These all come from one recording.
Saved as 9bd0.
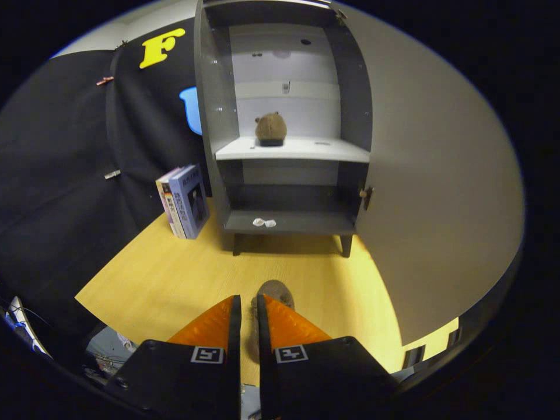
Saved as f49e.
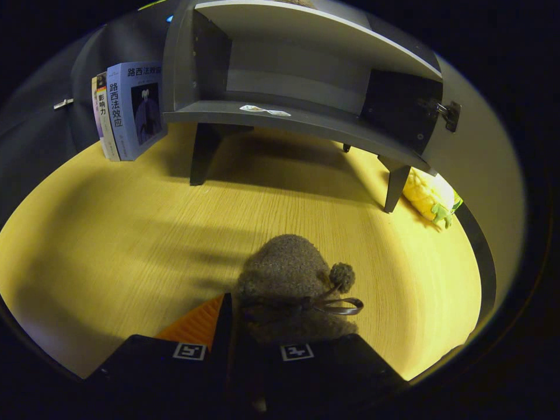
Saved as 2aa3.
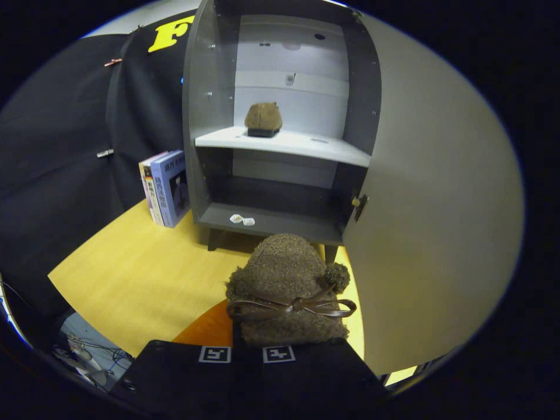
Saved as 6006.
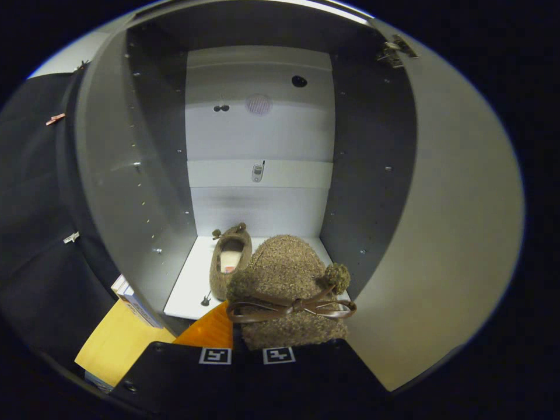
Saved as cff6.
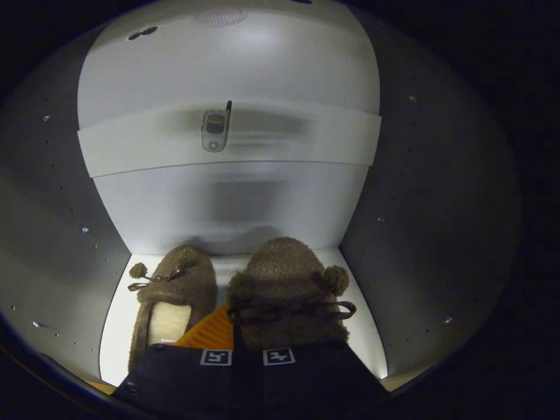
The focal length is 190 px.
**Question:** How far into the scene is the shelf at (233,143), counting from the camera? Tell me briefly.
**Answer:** The shelf at (233,143) sits about 0.161 m away.

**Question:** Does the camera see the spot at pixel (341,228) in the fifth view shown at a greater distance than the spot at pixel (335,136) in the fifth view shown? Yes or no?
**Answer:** yes

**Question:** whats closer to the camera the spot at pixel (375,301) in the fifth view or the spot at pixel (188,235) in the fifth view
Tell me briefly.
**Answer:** Looks like the spot at pixel (375,301) in the fifth view.

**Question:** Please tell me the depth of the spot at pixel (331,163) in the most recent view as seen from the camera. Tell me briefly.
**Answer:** The spot at pixel (331,163) in the most recent view sits about 0.191 m away.

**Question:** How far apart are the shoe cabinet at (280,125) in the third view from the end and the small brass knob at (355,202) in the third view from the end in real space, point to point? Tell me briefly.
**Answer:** Roughly 0.249 m in a straight line.

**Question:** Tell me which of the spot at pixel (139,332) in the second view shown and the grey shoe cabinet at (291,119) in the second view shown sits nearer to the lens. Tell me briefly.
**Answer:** The spot at pixel (139,332) in the second view shown, I think.

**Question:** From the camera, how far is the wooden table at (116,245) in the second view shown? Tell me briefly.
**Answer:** Around 0.153 m.

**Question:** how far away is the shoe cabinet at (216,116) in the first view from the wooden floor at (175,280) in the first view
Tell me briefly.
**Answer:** It comes to 0.484 m.

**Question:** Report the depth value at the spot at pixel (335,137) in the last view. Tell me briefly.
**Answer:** The spot at pixel (335,137) in the last view sits about 0.173 m away.

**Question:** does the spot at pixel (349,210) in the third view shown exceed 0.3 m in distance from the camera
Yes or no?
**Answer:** yes

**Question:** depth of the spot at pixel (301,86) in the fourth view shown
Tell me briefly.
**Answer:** 0.343 m.

